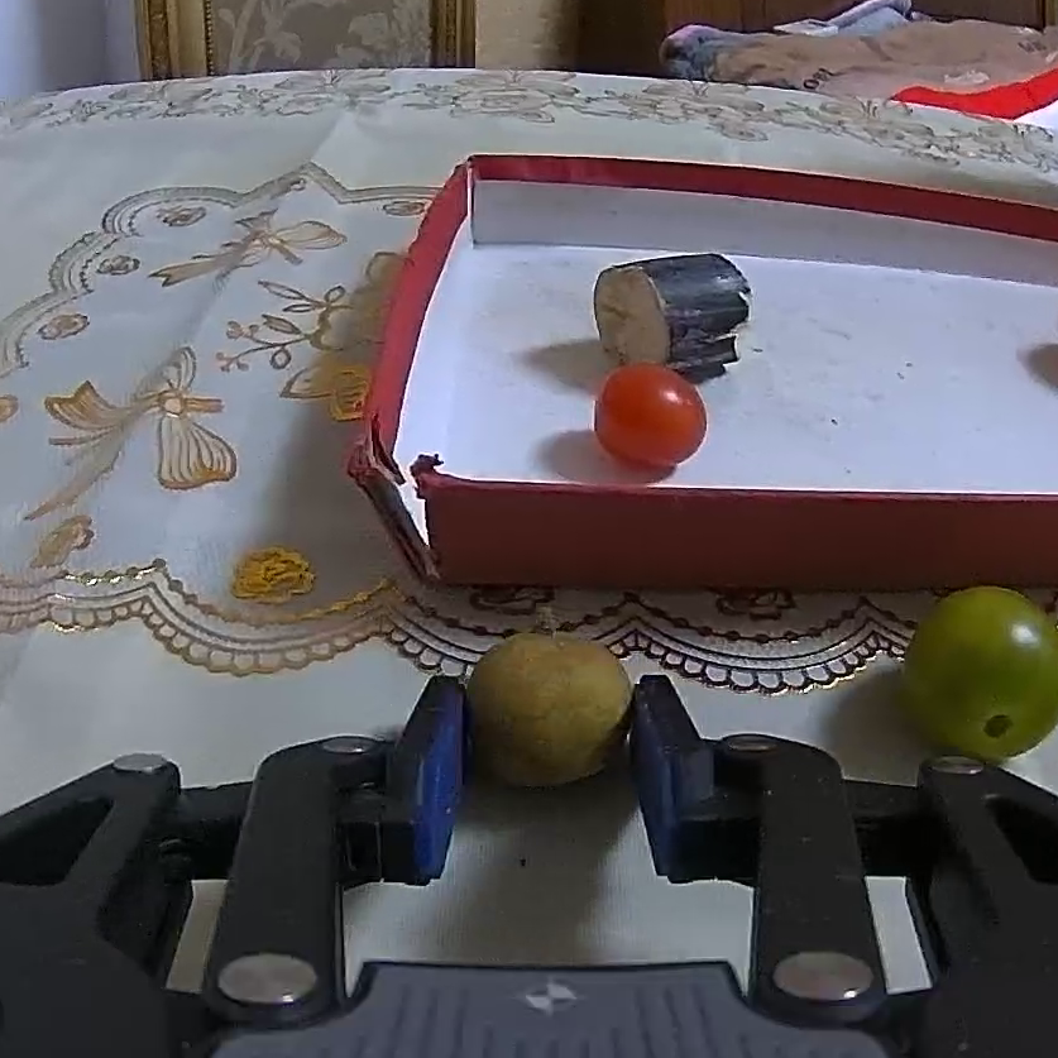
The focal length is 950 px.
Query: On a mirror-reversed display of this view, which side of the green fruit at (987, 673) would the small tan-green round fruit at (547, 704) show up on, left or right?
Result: right
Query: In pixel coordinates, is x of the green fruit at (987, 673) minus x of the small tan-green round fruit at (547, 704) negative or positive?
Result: positive
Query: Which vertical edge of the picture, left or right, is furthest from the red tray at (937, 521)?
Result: left
